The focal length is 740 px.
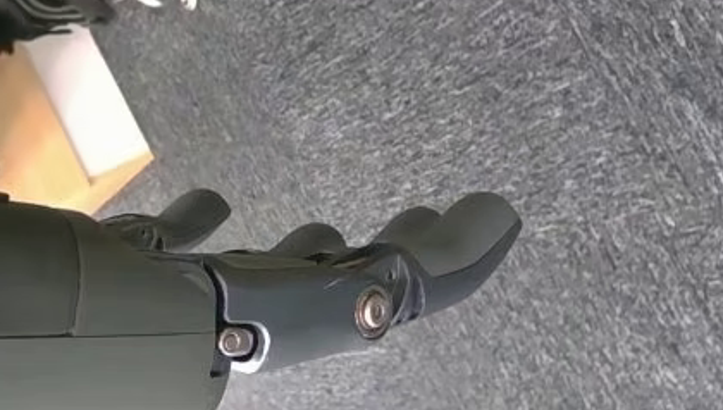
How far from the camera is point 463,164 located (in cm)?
105.9

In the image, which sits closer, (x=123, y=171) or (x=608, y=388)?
(x=608, y=388)

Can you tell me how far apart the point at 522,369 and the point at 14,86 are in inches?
52.66

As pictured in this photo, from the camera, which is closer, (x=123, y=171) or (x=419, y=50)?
(x=419, y=50)

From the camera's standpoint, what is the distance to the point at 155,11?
1.492m

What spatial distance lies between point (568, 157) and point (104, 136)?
125.6cm

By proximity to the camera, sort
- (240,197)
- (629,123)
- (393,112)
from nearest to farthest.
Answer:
(629,123) → (393,112) → (240,197)

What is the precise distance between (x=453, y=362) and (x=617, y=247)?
43.4 cm

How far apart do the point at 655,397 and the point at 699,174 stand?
1.093 feet

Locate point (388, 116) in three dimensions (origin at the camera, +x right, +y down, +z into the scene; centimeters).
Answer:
(3.8, -13.5, 112.3)

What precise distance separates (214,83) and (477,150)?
2.102 feet

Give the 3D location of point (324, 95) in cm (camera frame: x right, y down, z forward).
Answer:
(-6.4, -18.2, 121.9)

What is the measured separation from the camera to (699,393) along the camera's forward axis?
0.948m

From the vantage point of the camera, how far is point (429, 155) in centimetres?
110.0

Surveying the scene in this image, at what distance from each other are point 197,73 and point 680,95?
3.189 feet

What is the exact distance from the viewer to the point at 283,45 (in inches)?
48.61

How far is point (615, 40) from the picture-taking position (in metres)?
0.811

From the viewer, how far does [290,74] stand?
1.261 meters

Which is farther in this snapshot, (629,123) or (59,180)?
(59,180)

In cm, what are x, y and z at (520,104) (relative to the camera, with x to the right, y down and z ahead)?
(19.6, -12.7, 93.9)

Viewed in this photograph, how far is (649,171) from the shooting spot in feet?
2.811

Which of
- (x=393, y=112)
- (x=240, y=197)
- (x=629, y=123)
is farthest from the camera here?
(x=240, y=197)

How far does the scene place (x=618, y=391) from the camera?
3.413 ft
